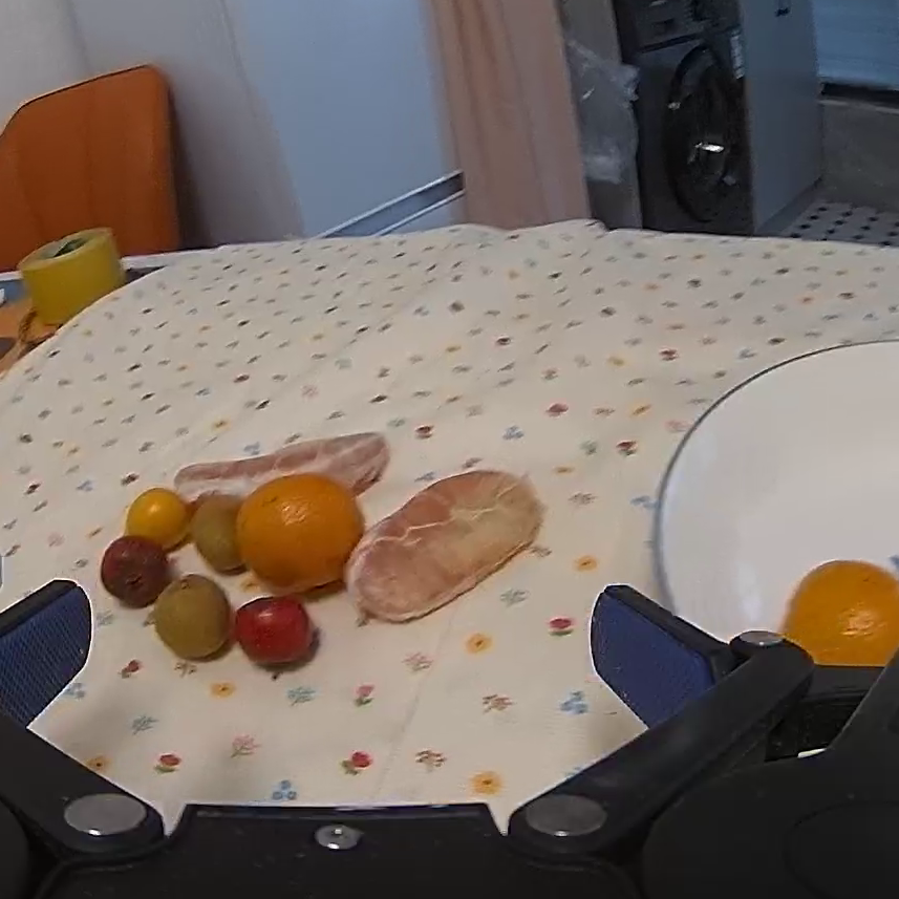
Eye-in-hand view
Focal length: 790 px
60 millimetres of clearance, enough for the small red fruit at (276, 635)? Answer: yes
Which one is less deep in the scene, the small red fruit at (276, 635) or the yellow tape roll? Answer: the small red fruit
